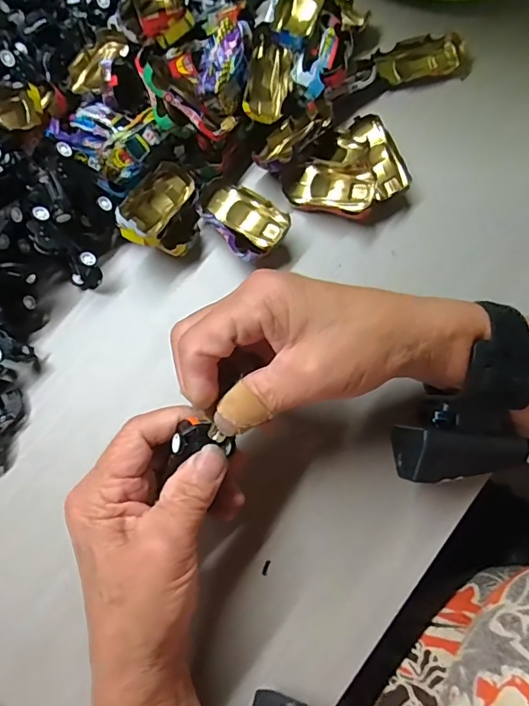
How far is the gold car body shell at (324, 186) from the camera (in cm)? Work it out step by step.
Opposite edges: (283, 186), (375, 200)
Actual size ~ 6.4 cm
Apparent size = sqrt((375 - 283)**2 + (200 - 186)**2) = 93 px
Focal length ~ 480 px
Distance from the camera = focal length * actual size / apparent size = 480 * 6.4 / 93 = 33.0 cm
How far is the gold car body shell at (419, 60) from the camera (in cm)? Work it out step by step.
Opposite edges: (376, 73), (465, 49)
Actual size ~ 7.1 cm
Apparent size = sqrt((465 - 376)**2 + (73 - 49)**2) = 92 px
Distance from the camera = focal length * actual size / apparent size = 480 * 7.1 / 92 = 37.0 cm
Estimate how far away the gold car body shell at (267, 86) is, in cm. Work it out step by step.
Opposite edges: (277, 44), (261, 123)
Actual size ~ 5.7 cm
Apparent size = sqrt((277 - 261)**2 + (123 - 44)**2) = 81 px
Distance from the camera = focal length * actual size / apparent size = 480 * 5.7 / 81 = 33.8 cm
